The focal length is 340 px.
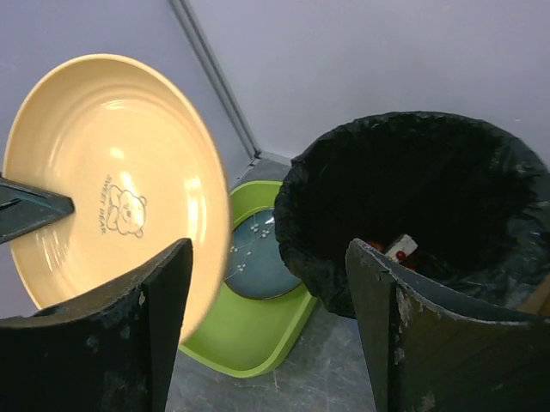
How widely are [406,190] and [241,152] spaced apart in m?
0.57

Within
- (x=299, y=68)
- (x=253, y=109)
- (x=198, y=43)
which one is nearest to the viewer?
(x=299, y=68)

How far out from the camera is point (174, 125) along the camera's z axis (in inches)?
8.31

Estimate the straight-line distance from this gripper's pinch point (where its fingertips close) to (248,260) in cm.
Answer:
53.6

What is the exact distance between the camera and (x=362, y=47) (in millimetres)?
508

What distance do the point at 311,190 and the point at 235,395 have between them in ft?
1.16

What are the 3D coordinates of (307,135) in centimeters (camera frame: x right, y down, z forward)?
(7.6, -16.1, 75.9)

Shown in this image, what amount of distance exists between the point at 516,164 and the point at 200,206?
0.28 meters

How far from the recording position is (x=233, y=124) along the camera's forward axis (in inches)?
35.04

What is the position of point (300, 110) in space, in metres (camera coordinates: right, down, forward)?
(0.057, -0.204, 0.711)

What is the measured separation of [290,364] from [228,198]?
43.6cm

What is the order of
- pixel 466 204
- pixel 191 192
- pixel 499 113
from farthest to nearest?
pixel 499 113 → pixel 466 204 → pixel 191 192

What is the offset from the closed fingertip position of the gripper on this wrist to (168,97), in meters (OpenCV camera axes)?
(-0.061, -0.083, 0.050)

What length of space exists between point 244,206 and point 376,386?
645 millimetres

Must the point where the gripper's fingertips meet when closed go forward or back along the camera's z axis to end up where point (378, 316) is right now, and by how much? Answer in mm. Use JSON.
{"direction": "back", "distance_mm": 42}

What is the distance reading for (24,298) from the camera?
2.144 feet

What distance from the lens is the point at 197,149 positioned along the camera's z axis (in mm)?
204

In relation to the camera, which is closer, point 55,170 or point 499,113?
point 55,170

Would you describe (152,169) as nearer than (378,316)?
No

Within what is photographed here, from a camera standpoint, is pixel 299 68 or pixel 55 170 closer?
pixel 55 170

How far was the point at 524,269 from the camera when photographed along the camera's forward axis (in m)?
0.24

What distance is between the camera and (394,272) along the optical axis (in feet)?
0.34

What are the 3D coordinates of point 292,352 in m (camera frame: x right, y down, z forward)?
(0.031, 0.236, 0.540)

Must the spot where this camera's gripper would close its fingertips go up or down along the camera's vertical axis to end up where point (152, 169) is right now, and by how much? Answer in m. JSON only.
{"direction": "up", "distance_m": 0.043}

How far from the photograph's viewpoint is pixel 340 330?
537mm

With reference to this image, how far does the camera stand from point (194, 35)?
715 millimetres

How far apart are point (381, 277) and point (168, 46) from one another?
0.75 metres
